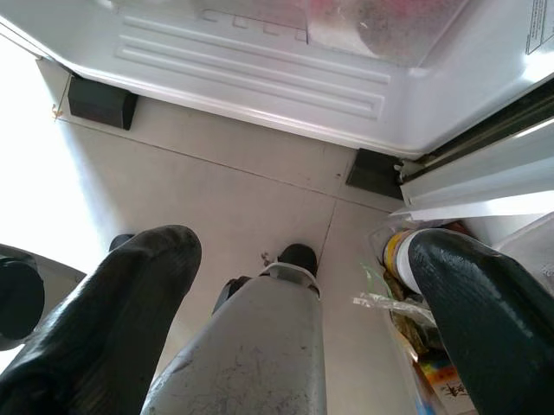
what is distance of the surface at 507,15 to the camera 29 centimetres
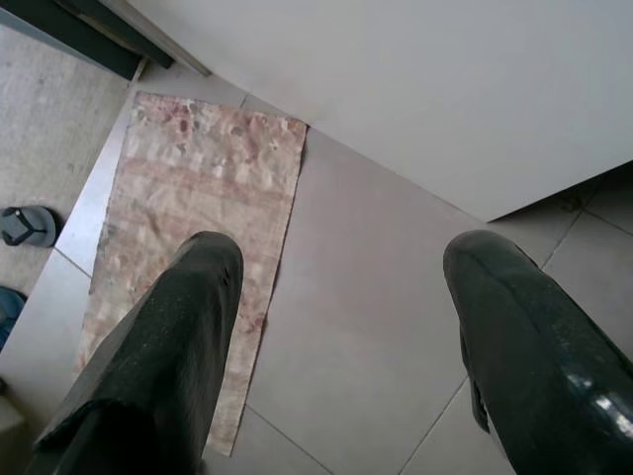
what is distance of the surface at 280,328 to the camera 72 centimetres
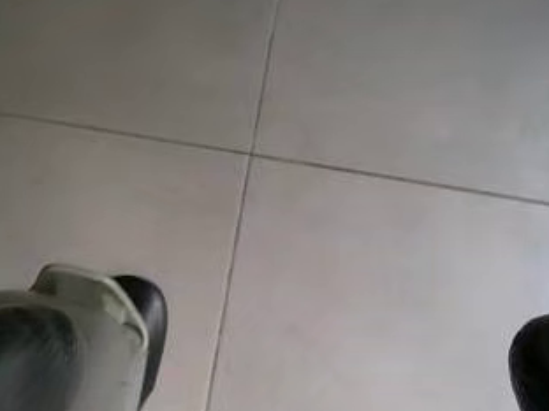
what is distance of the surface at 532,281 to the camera 63 centimetres
